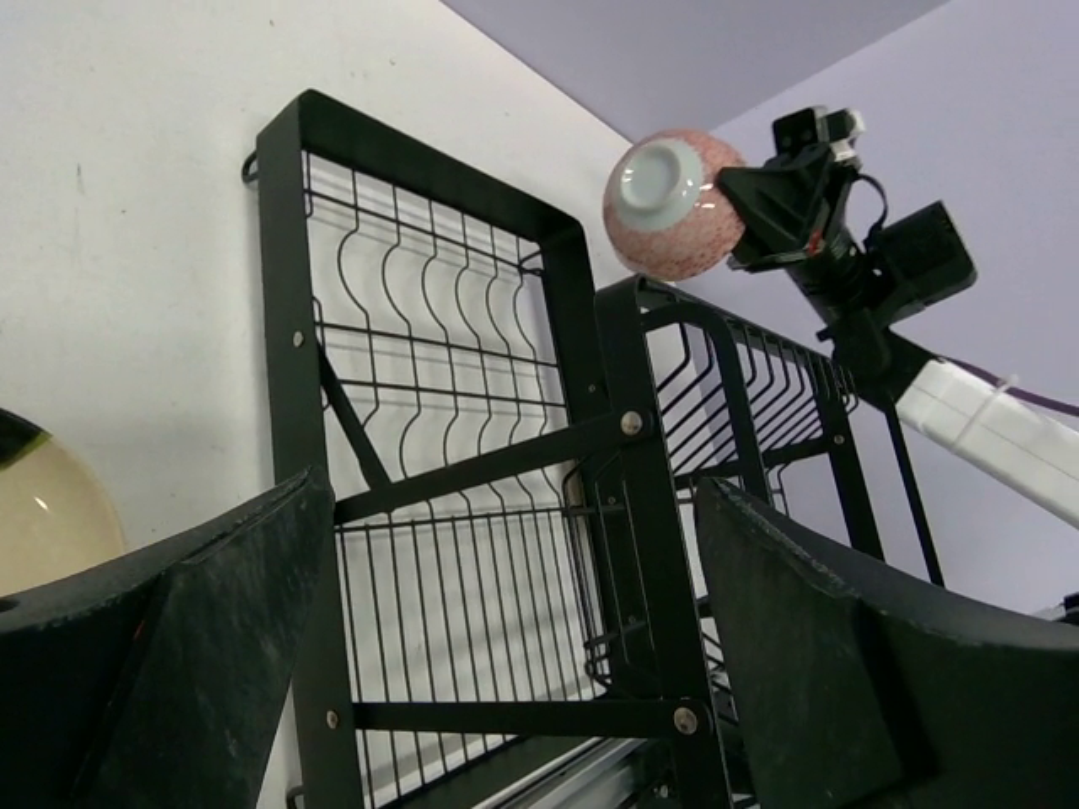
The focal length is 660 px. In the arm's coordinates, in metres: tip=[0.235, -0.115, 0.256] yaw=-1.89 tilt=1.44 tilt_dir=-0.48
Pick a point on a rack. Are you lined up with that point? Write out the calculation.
Rack: at (515, 425)
Going straight down, the gripper lands at: (92, 606)
Gap right in the image ≈ 0.255 m
Gap up in the image ≈ 0.181 m
Image right, in the arm's axes = (cos(yaw), sin(yaw)) = (cos(-1.89), sin(-1.89)) = (-0.314, -0.949)
Image up, in the arm's axes = (-sin(yaw), cos(yaw)) = (0.949, -0.314)
Move = gap right × image right + gap up × image up = 0.255 × (-0.314, -0.949) + 0.181 × (0.949, -0.314) = (0.092, -0.299) m
Goal = tip + move = (0.235, -0.115) + (0.092, -0.299) = (0.327, -0.414) m
Length of the move = √(0.092² + (-0.299)²) = 0.313 m
Lined up (within 0.02 m)? 0.313 ≥ 0.02, so no
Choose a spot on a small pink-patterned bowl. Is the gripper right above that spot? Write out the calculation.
Small pink-patterned bowl: at (671, 226)
Going straight down, the gripper lands at: (92, 606)
Gap right in the image ≈ 0.229 m
Gap up in the image ≈ 0.279 m
Image right, in the arm's axes = (cos(yaw), sin(yaw)) = (cos(-1.89), sin(-1.89)) = (-0.314, -0.949)
Image up, in the arm's axes = (-sin(yaw), cos(yaw)) = (0.949, -0.314)
Move = gap right × image right + gap up × image up = 0.229 × (-0.314, -0.949) + 0.279 × (0.949, -0.314) = (0.193, -0.305) m
Goal = tip + move = (0.235, -0.115) + (0.193, -0.305) = (0.428, -0.420) m
Length of the move = √(0.193² + (-0.305)²) = 0.361 m
Lined up (within 0.02 m)? 0.361 ≥ 0.02, so no
